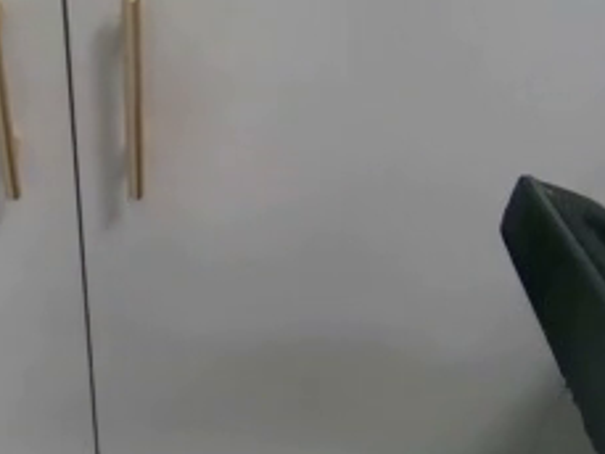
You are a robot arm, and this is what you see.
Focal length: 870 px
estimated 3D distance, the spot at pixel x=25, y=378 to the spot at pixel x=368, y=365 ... 30 centimeters
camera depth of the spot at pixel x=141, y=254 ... 64 centimeters
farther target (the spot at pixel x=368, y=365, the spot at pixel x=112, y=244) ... The spot at pixel x=368, y=365
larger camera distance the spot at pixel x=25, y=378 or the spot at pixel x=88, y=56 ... The spot at pixel x=25, y=378
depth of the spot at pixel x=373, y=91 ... 58 centimeters
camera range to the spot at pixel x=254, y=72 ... 55 centimeters
